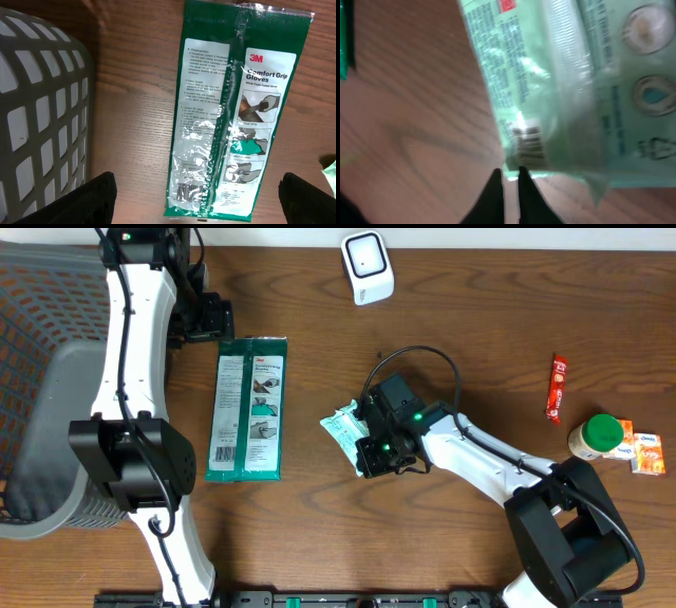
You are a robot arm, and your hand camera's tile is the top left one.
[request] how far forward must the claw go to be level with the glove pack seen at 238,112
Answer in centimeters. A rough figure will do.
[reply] 15 centimeters ahead.
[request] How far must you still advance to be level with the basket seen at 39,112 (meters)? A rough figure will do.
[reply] It's 0.05 meters.
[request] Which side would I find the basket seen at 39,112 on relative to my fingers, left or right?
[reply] The answer is left.
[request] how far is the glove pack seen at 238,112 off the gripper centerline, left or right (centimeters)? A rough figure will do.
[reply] Probably 5 centimeters to the right.
